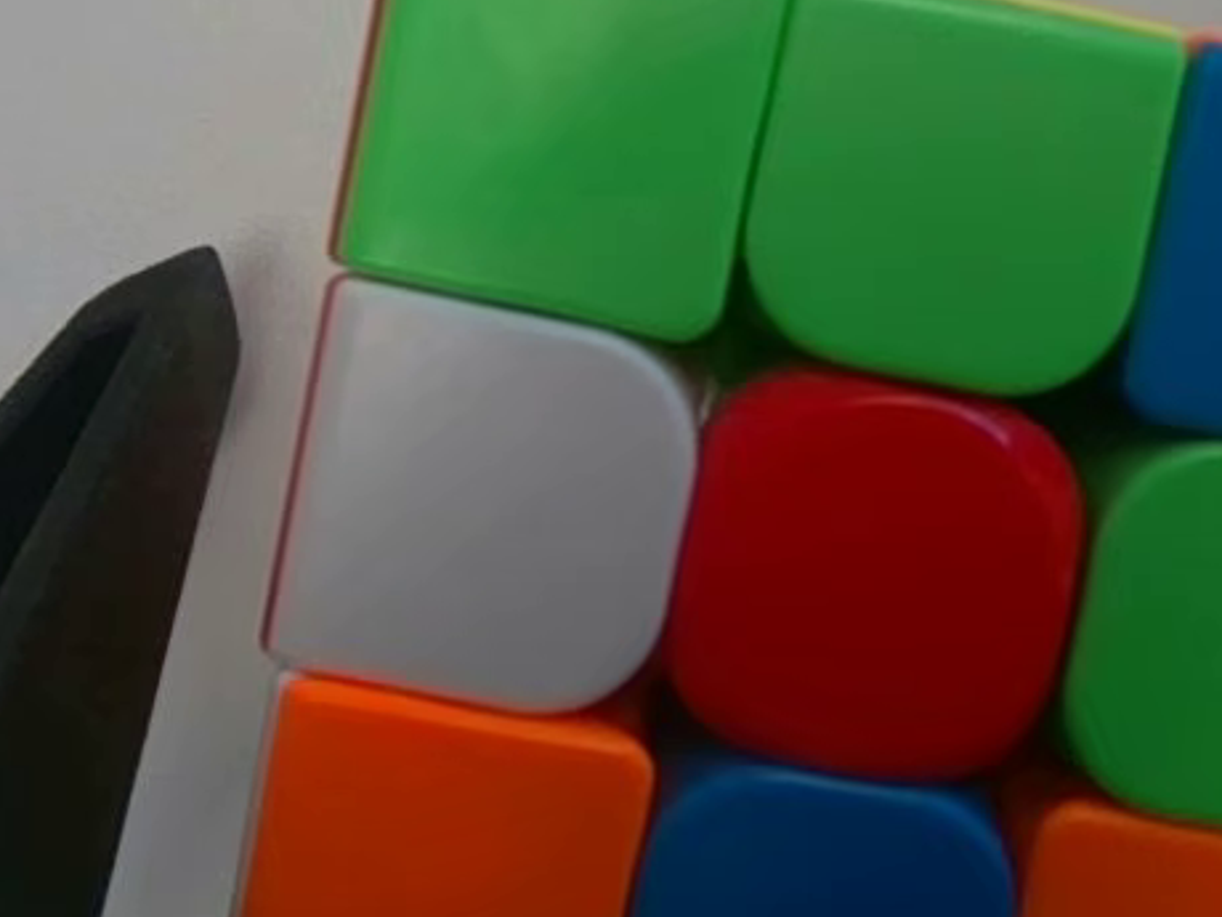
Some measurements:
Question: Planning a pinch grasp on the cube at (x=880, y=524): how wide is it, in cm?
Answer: Something like 1.9 cm.

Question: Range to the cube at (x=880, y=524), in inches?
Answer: The depth is 3.2 in.

